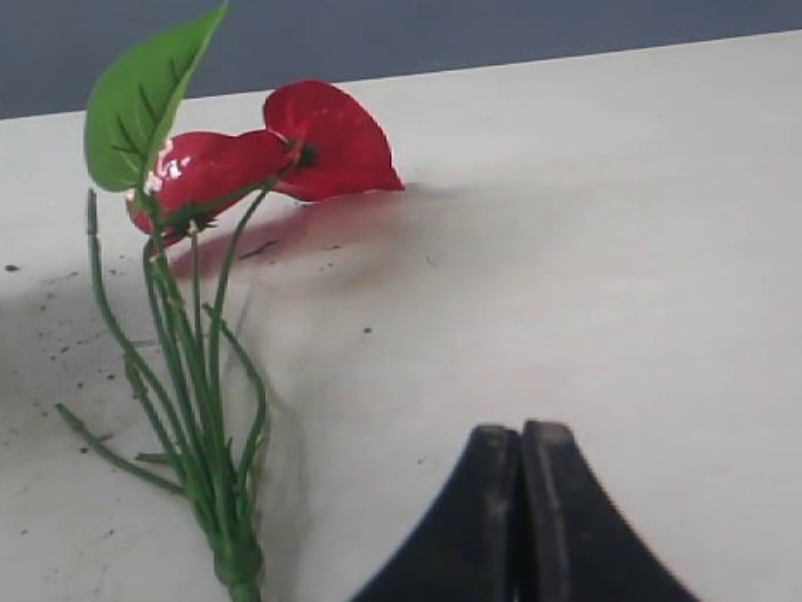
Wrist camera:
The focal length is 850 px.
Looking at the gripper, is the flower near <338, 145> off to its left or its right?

Left.

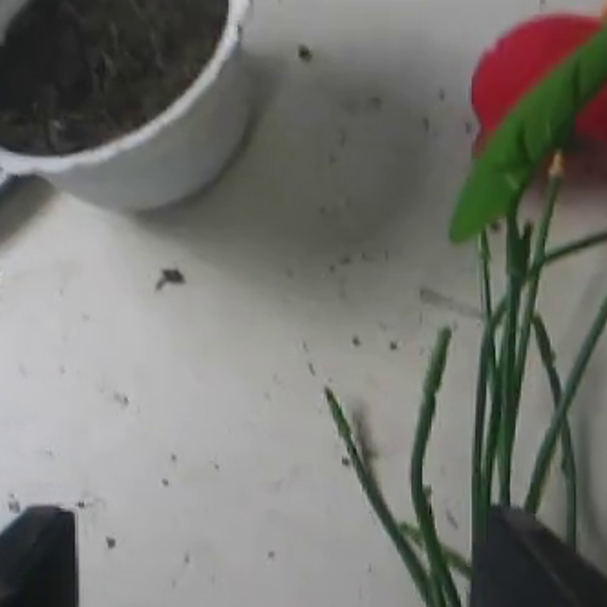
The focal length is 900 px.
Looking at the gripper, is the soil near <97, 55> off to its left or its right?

Left.

